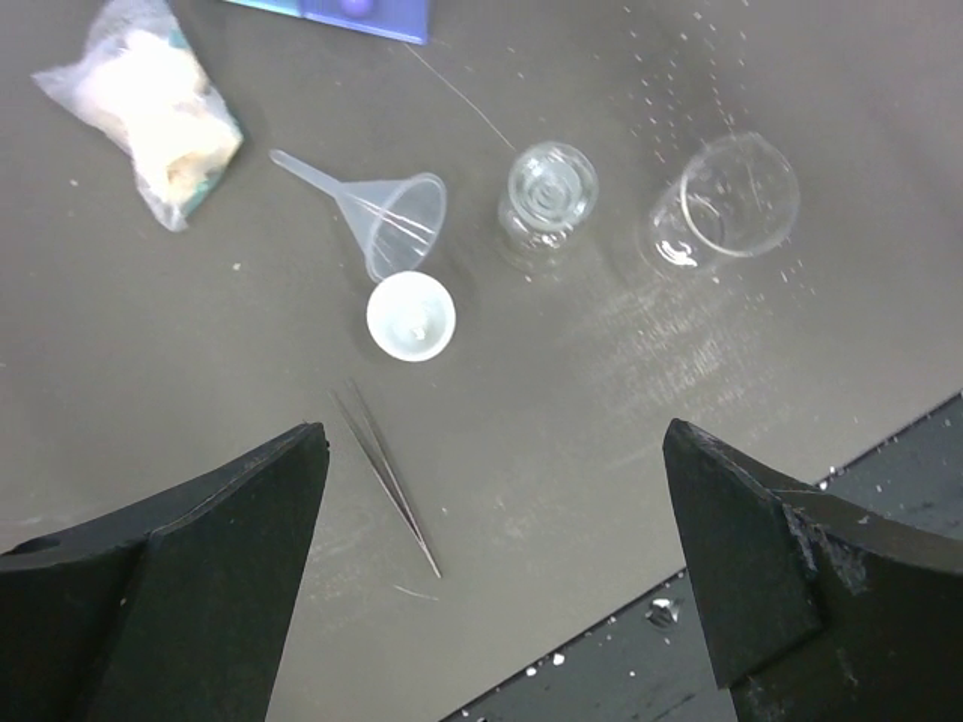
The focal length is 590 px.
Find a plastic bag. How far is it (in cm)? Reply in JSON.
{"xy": [139, 86], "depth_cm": 30.6}
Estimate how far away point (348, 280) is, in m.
0.342
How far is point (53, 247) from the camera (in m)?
0.337
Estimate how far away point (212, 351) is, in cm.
33.8
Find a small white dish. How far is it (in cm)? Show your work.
Pixel: (410, 307)
Endpoints: (411, 271), (411, 361)
Apparent span = 361 - 271 = 90 px
True span: about 4.7 cm
Depth = focal length * true span / apparent span = 590 * 4.7 / 90 = 30.8 cm
